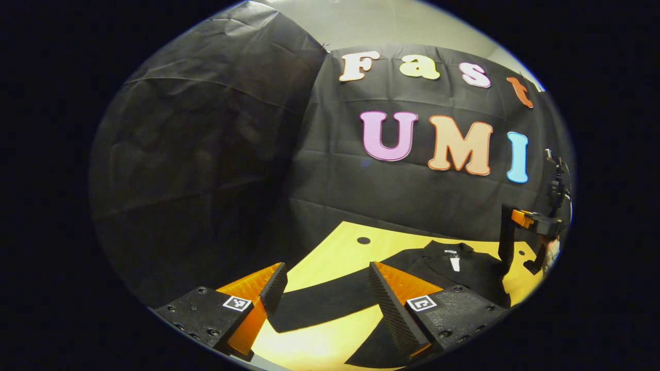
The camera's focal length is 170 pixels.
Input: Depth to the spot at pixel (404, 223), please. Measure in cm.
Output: Roughly 76.6cm.
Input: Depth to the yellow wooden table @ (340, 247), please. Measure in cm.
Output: Roughly 51.5cm.
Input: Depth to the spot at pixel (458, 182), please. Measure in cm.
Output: Roughly 59.7cm.
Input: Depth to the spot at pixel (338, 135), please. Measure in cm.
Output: Roughly 92.8cm.
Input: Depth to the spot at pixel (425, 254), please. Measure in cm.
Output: Roughly 43.4cm.
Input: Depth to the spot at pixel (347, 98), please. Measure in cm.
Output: Roughly 86.2cm.
